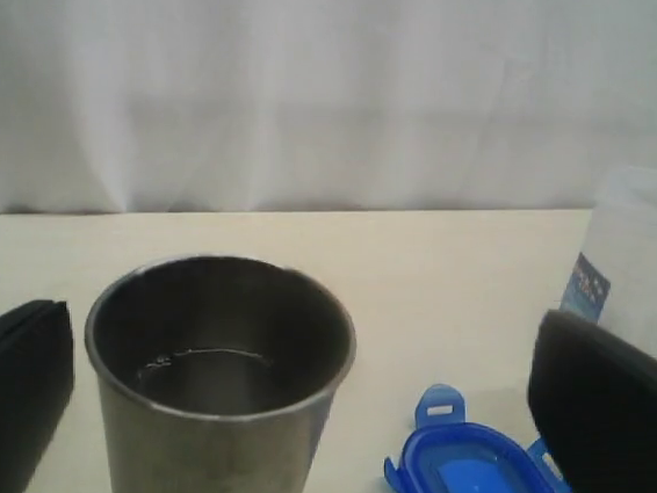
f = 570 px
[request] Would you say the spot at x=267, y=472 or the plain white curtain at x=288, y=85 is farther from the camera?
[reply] plain white curtain at x=288, y=85
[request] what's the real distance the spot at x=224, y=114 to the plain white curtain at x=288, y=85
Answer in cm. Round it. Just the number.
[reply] 7
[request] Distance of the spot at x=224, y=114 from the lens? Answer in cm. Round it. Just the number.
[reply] 55
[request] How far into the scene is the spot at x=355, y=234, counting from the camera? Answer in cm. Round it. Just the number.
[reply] 60
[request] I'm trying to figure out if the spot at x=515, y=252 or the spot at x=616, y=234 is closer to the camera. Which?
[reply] spot at x=616, y=234
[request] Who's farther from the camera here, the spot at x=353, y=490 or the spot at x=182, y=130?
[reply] spot at x=182, y=130
